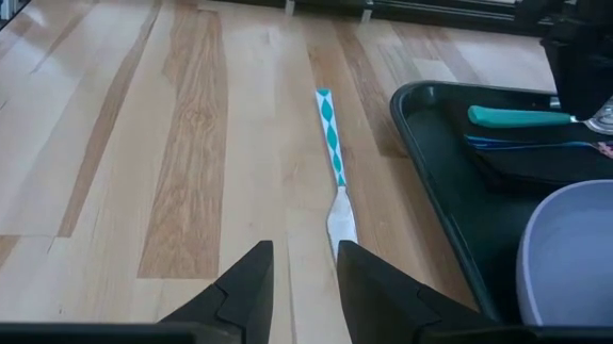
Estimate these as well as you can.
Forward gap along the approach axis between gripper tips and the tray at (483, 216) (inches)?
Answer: About 5.5 inches.
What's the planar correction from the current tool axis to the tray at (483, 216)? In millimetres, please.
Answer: It's 147 millimetres right and 51 millimetres down.
